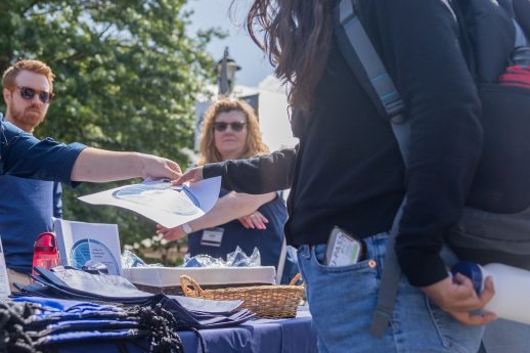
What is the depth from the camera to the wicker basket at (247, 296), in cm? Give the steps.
Edges: (181, 289), (304, 298)
Physical span across the line of sight ≈ 39.6 cm
Span in the image = √((304 - 181)² + (298 - 289)²) = 123 px
Focal length ≈ 760 px
Distance = focal length × physical span / span in the image = 760 × 39.6 / 123 = 244.7 cm
